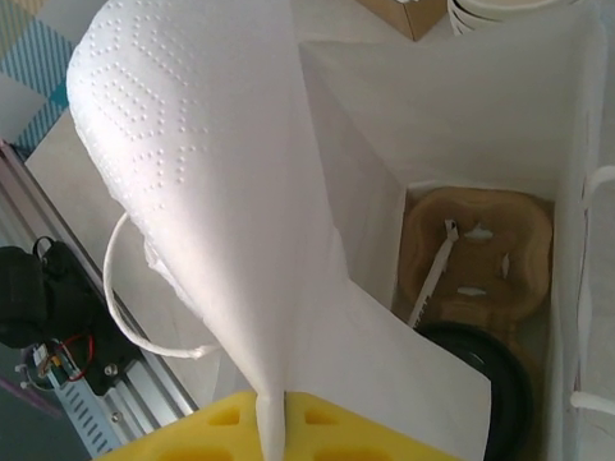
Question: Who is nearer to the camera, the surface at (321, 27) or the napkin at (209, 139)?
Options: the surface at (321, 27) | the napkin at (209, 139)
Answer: the napkin at (209, 139)

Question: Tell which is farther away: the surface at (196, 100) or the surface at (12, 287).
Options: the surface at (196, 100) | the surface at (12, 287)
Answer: the surface at (12, 287)

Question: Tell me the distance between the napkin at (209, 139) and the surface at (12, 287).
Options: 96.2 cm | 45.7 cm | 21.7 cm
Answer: 45.7 cm

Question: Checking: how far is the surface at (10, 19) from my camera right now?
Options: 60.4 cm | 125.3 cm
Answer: 60.4 cm

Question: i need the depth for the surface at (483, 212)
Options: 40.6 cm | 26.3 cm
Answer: 40.6 cm

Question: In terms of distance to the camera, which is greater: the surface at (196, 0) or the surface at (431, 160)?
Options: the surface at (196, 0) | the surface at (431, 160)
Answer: the surface at (431, 160)

